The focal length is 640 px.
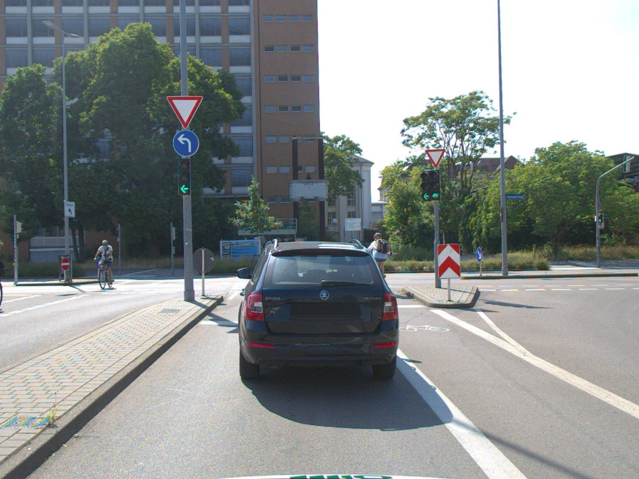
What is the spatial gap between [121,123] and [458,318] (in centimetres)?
4519

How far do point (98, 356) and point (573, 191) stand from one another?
41227 millimetres

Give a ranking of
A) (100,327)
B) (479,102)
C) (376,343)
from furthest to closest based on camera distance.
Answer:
(479,102) > (100,327) > (376,343)

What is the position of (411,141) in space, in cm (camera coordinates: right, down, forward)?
(1039, -1045, 7257)

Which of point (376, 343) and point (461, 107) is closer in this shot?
point (376, 343)

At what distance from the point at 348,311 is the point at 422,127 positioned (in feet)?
224

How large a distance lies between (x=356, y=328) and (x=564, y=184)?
40529mm

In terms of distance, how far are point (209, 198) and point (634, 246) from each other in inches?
1509

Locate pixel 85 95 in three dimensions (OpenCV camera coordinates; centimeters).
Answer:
(-1943, -1143, 5319)

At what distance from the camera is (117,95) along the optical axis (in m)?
51.6

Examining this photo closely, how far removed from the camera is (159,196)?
173ft

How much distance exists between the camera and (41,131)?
51207 mm

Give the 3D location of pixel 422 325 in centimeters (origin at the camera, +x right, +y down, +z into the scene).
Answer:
(183, 146, 1147)

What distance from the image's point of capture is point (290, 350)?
6.12 meters

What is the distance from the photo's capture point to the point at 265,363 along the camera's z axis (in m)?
6.28

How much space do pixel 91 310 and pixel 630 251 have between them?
42.0 metres

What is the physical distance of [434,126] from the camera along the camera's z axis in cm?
6809

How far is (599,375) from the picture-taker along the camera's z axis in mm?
7430

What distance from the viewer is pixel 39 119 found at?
165 ft

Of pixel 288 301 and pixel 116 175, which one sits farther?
pixel 116 175

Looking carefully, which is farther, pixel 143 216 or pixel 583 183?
pixel 143 216

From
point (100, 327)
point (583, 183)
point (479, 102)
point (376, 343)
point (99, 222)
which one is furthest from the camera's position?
point (479, 102)

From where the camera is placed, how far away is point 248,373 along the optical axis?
6.23 meters
